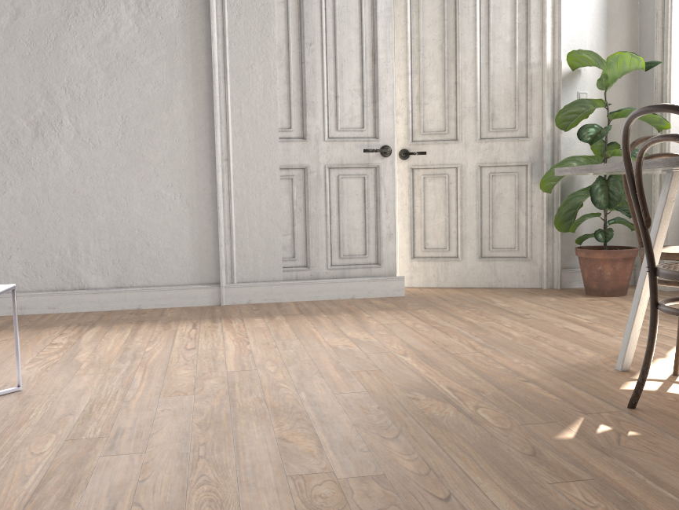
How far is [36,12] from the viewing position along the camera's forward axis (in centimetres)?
423

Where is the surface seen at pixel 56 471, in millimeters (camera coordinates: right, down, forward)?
(-726, 555, 1784)

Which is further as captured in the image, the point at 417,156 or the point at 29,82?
the point at 417,156

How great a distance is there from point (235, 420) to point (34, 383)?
3.21ft

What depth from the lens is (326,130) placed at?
462 cm

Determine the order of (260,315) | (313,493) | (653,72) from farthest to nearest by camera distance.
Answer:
1. (653,72)
2. (260,315)
3. (313,493)

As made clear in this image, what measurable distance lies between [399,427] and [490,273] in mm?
3156

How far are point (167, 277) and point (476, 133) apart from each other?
2377mm

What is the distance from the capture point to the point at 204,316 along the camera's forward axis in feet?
13.5

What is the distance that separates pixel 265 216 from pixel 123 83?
121cm

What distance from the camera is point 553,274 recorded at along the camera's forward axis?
497cm

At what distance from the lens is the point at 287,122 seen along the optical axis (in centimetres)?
459

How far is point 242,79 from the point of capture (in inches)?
176

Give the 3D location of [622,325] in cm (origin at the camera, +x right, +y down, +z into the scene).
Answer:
(144, 36, 355)

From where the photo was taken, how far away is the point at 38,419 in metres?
2.22

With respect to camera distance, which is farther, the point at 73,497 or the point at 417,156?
the point at 417,156

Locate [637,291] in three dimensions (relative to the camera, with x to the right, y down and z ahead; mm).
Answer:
(1080, 134, 2530)

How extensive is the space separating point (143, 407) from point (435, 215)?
10.6ft

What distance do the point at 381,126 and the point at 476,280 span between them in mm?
1328

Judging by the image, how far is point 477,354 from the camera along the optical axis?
2.99 metres

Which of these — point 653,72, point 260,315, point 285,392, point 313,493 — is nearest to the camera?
point 313,493

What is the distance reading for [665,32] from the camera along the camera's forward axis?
466 centimetres

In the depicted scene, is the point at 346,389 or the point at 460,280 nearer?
the point at 346,389
